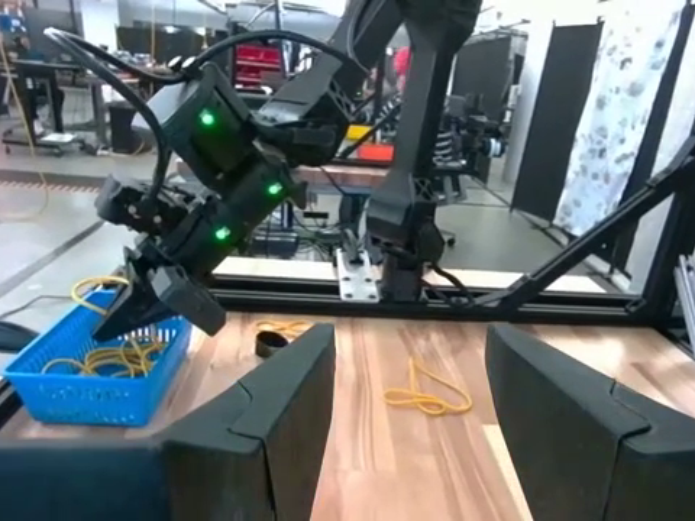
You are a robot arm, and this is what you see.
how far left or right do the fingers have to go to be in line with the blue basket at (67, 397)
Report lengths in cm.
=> It's 25.1 centimeters left.
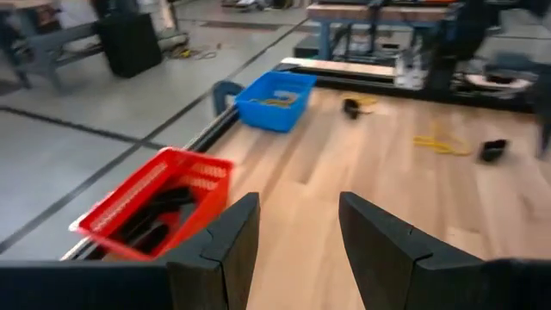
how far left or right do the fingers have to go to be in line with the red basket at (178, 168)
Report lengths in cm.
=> It's 14.9 centimeters left.
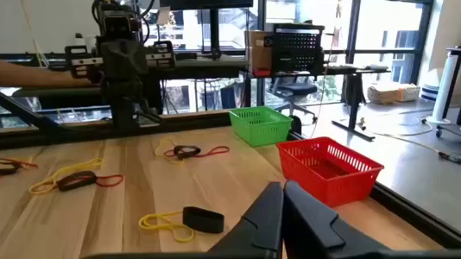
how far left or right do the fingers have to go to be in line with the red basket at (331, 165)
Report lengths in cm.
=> It's 12.4 centimeters right.
